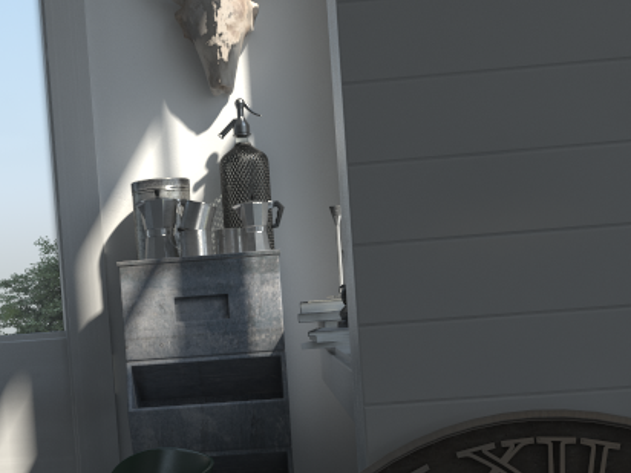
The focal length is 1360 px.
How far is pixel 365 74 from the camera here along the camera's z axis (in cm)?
256

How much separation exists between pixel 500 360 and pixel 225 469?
194 centimetres

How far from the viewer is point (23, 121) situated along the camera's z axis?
4939 millimetres

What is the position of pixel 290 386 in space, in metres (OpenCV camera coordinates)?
(-0.09, 0.54, 4.87)

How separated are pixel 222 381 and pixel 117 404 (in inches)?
25.9

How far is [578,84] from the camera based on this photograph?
2.58m

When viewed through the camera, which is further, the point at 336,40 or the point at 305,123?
the point at 305,123

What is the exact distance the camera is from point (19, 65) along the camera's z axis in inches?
195

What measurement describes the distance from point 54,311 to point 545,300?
2729 millimetres

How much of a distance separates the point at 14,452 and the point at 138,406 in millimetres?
772

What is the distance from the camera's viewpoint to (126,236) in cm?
488

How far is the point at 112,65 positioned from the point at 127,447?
138cm

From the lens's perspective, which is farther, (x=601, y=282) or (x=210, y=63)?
(x=210, y=63)

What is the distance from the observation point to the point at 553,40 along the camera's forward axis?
8.46 feet

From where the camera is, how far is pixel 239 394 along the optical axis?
14.6 feet

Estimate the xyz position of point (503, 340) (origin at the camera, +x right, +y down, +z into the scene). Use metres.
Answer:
(0.34, 0.19, 2.55)

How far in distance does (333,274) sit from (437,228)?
2.35 meters

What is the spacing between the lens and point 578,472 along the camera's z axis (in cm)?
247

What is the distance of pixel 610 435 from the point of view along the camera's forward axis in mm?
2483

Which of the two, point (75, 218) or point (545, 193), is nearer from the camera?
point (545, 193)

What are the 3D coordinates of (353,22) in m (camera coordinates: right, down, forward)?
(0.06, -0.39, 2.57)
